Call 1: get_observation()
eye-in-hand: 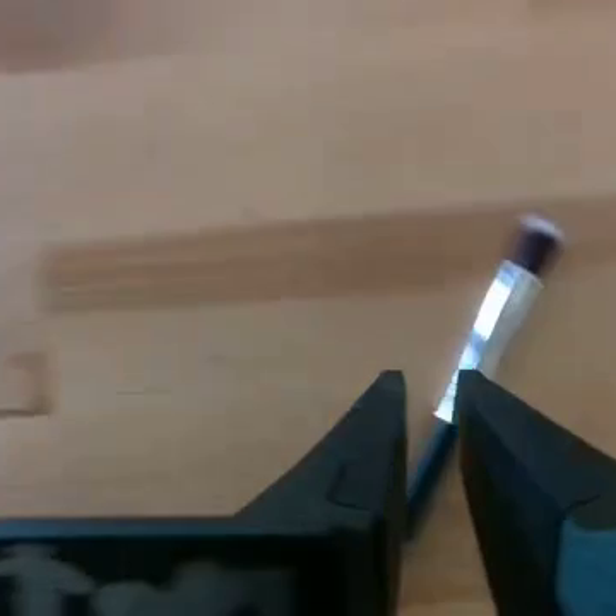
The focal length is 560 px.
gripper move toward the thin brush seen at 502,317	right: 1.8 cm, then up: 0.5 cm, then forward: 3.1 cm
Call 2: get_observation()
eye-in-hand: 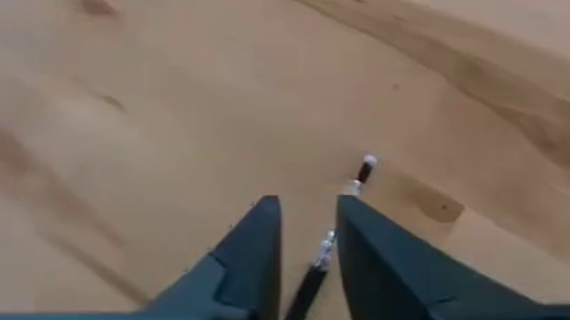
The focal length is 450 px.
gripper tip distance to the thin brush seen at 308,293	4.8 cm
